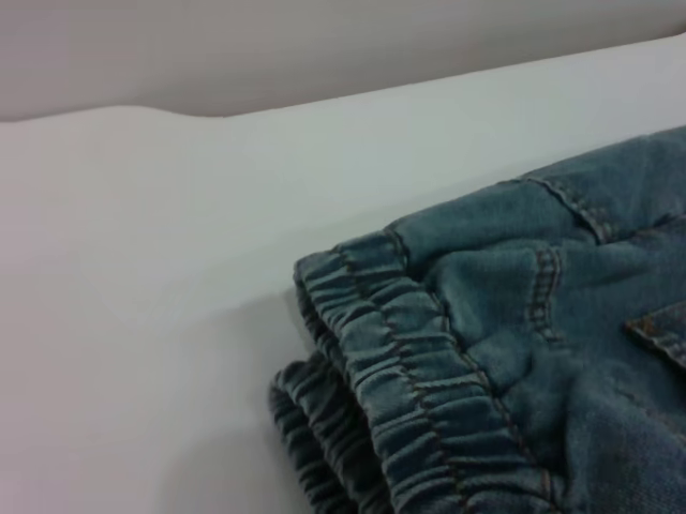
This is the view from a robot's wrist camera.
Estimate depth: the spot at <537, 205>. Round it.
10 in
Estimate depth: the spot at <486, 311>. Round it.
9 in
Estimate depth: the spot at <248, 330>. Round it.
10 in
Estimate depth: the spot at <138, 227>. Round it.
12 in
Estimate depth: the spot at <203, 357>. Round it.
10 in
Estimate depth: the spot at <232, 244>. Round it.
11 in
